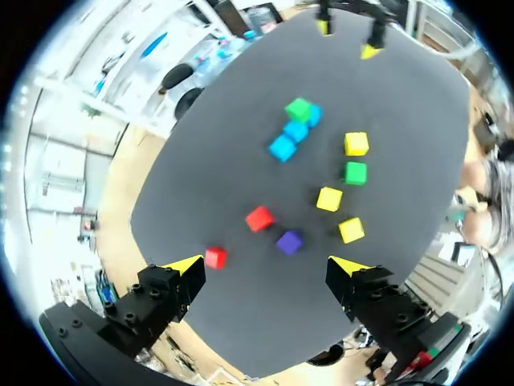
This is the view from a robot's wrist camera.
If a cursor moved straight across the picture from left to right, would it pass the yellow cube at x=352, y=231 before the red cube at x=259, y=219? no
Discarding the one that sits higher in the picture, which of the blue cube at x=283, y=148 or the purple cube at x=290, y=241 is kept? the purple cube
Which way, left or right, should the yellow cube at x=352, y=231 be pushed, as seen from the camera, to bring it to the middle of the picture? left
